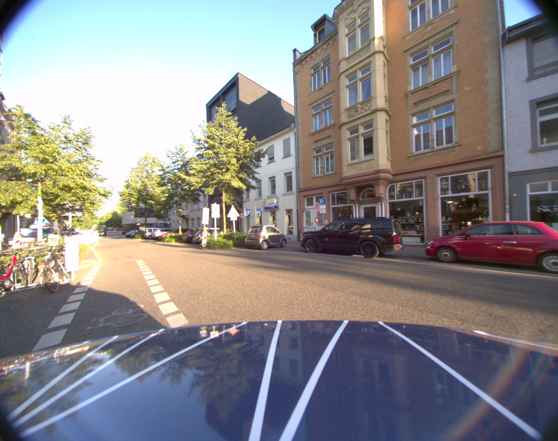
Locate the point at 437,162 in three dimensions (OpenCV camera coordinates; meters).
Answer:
(8.36, -3.19, 10.41)

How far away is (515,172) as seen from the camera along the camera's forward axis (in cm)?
857

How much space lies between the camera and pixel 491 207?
9.16 metres

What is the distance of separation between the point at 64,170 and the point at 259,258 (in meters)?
9.24

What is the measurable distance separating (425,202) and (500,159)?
3265mm

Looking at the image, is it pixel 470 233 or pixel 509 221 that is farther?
pixel 509 221

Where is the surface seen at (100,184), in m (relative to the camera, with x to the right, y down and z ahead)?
(-15.88, -3.35, 17.35)

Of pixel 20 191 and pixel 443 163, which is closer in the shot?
pixel 20 191

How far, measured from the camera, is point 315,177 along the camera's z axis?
15725 mm

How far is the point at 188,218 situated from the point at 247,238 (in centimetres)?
2665

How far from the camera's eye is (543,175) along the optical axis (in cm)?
804

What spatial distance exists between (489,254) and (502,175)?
17.0 ft

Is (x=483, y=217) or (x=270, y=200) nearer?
(x=483, y=217)

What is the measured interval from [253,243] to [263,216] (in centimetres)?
869

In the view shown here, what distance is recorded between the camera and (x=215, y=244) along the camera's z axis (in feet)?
44.7

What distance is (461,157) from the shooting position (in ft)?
32.0

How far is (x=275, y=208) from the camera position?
19.0m

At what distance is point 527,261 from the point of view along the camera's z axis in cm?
574

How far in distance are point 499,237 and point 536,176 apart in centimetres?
483

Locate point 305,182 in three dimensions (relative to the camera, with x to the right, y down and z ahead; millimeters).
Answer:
(2139, -3406, 16632)

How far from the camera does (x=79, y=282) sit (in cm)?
623

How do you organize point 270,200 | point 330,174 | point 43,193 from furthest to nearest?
point 270,200 > point 330,174 > point 43,193

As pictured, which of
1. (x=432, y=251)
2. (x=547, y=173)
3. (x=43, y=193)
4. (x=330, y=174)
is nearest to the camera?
(x=432, y=251)
